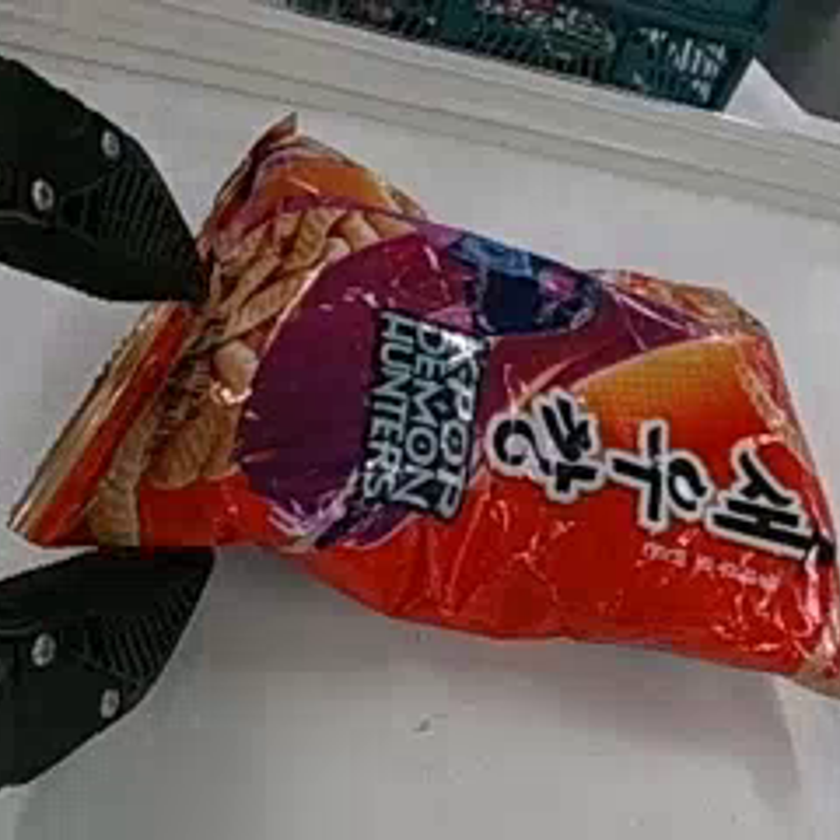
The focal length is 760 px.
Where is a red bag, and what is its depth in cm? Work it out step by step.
Position in the image: (530, 470)
Edge pixels: (442, 626), (527, 250)
Size in the image = √((527 - 442)² + (626 - 250)²) = 385 px
Physical size ≈ 10.6 cm
Distance from the camera = focal length · physical size / size in the image = 760 · 10.6 / 385 = 20.9 cm
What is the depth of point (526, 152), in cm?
43.1
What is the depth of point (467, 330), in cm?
20.4
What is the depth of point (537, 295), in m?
0.214
